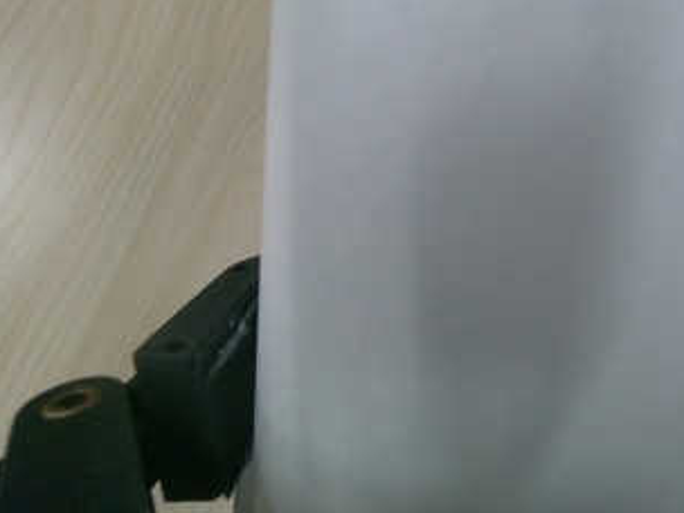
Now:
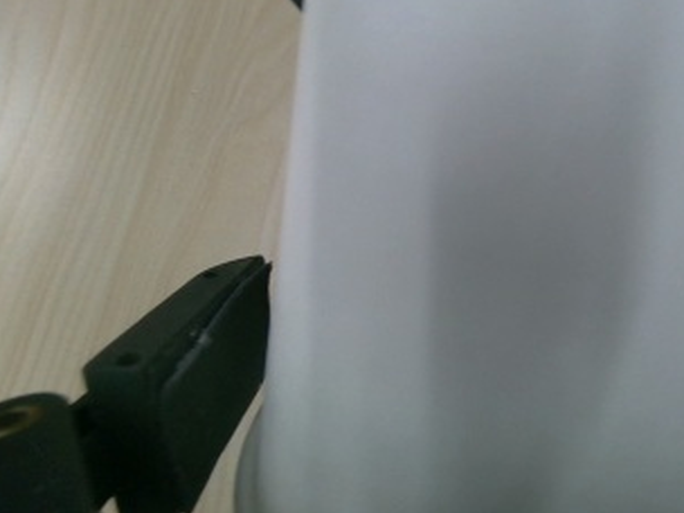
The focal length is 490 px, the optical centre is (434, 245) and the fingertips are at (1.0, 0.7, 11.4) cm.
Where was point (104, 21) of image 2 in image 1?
[122, 70]
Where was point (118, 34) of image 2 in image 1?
[133, 83]
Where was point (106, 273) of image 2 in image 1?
[92, 308]
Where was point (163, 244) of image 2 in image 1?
[153, 281]
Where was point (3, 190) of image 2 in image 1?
out of view
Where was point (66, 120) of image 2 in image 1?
[72, 157]
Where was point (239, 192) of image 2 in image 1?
[235, 236]
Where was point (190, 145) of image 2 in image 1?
[191, 188]
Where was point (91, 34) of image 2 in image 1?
[107, 82]
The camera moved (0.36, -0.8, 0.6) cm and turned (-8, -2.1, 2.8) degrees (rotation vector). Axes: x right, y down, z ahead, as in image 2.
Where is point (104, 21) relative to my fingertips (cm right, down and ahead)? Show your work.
In image 1: (122, 70)
Lens distortion: small
With the camera's turn undone = (122, 70) rotated by (8, 2.1, -2.8) degrees = (119, 10)
Parallax in x = 119 - 104 = 15 px
Pixels from centre = 119 - 434 = -315 px
Depth = (focal length * move right - pixels from centre * move ahead) / parallax = (490 * 0.36 - (-315) * 0.6) / 15 = (176.4 - (-189)) / 15 = 365.4 / 15 = 24.4 cm
Right of the camera ~ -16.7 cm
Down from the camera ~ -11.3 cm
From the fingertips = (right, down, depth) - fingertips = (-16.7, -11.3, 24.4) - (1.0, 0.7, 11.4) = (-17.7, -12.0, 13.0) cm
Between the fingers? no
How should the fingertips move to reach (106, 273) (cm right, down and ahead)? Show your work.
In image 1: (92, 308)
Lens distortion: small
With the camera's turn undone = (92, 308) rotated by (8, 2.1, -2.8) degrees = (123, 254)
Parallax in y = 254 - 273 = -19 px
Pixels from centre = 254 - 245 = 9 px
Depth = (focal length * move down - pixels from centre * move ahead) / parallax = (490 * (-0.8) - 9 * 0.6) / (-19) = (-392 - 5.4) / (-19) = -397.4 / (-19) = 20.9 cm
Right of the camera = (x - centre x) * depth / focal length = (106 - 434) * 20.9 / 490 = -14.0 cm
Down from the camera = (y - centre y) * depth / focal length = (273 - 245) * 20.9 / 490 = 1.2 cm
From the fingertips = (right, down, depth) - fingertips = (-14.0, 1.2, 20.9) - (1.0, 0.7, 11.4) = (-15.0, 0.5, 9.5) cm
Between the fingers? no
